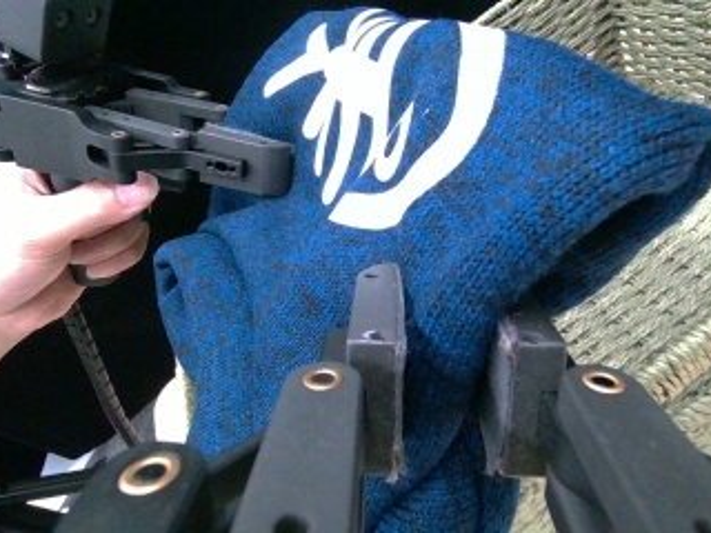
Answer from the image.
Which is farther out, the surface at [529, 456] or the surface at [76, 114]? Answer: surface at [76, 114]
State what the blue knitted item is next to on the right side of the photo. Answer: The blue knitted item is next to a woven, wicker-like surface.
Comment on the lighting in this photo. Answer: The lighting is uneven, with the hand and woven surface brightly lit and parts of the background nearly black.
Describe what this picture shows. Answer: A black gripper's jaws are around part of a blue knitted fabric item with a white print, while a hand holds another black gripper device at the left, with a woven surface on the right.
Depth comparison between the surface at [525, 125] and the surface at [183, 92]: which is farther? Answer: surface at [183, 92]
